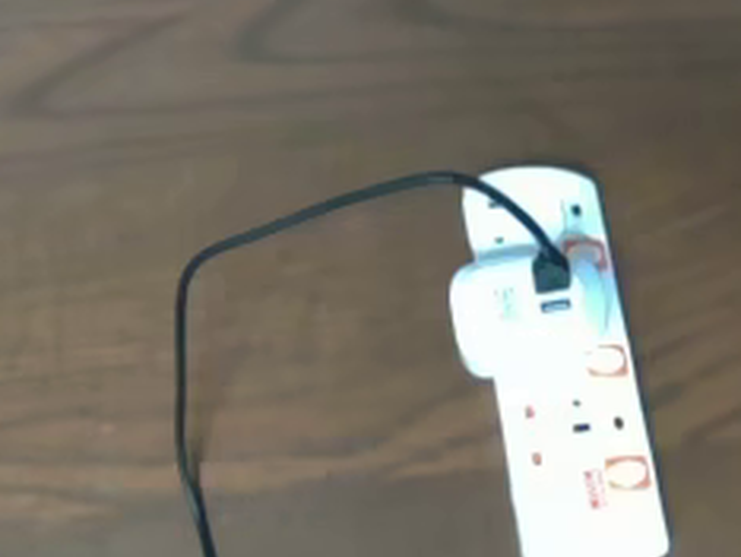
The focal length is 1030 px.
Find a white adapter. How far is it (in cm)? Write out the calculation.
Pixel: (549, 346)
Opposite edges: (494, 392), (634, 361)
Size in the image = sqrt((634 - 494)^2 + (392 - 361)^2) = 143 px
Real size: about 6.7 cm
Depth = focal length * real size / size in the image = 1030 * 6.7 / 143 = 48.3 cm
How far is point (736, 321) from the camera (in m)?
0.50
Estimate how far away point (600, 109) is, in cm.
54.4
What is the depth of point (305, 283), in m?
0.54
